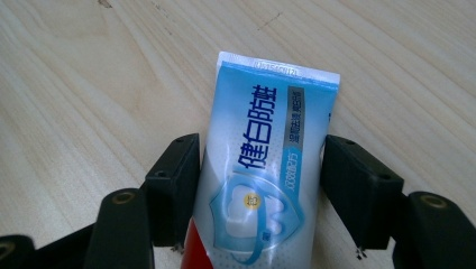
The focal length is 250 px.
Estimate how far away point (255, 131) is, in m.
0.100
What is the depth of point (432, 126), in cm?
11.6
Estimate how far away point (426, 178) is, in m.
0.108
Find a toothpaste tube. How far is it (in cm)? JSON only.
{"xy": [253, 220], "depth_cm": 8.8}
